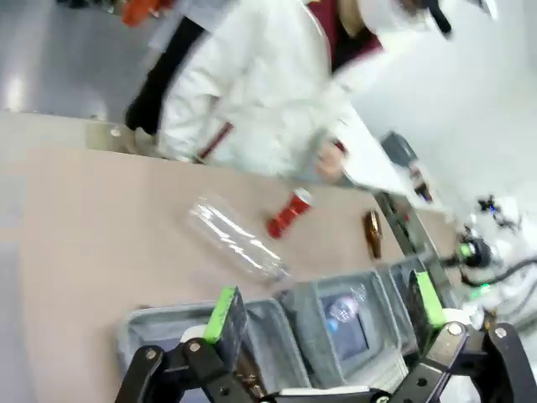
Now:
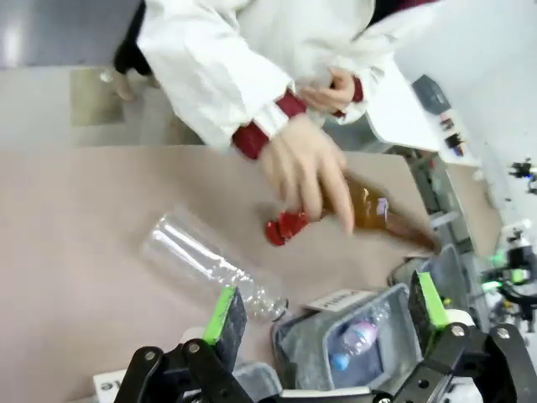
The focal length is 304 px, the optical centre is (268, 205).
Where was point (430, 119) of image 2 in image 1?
[397, 169]
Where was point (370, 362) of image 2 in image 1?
[356, 334]
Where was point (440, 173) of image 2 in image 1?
[413, 223]
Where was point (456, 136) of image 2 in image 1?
[424, 185]
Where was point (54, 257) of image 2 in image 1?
[123, 219]
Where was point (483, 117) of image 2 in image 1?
[452, 168]
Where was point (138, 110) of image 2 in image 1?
hidden
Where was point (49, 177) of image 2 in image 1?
[119, 169]
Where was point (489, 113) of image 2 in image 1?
[457, 164]
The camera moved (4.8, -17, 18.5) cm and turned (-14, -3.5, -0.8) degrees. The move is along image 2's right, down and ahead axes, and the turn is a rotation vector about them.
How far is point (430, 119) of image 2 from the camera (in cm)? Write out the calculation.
In image 1: (397, 169)
Lens distortion: too large to triangulate
Depth ≈ 168.6 cm
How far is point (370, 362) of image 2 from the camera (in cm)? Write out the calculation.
In image 1: (356, 334)
Lens distortion: too large to triangulate
Depth ≈ 54.3 cm
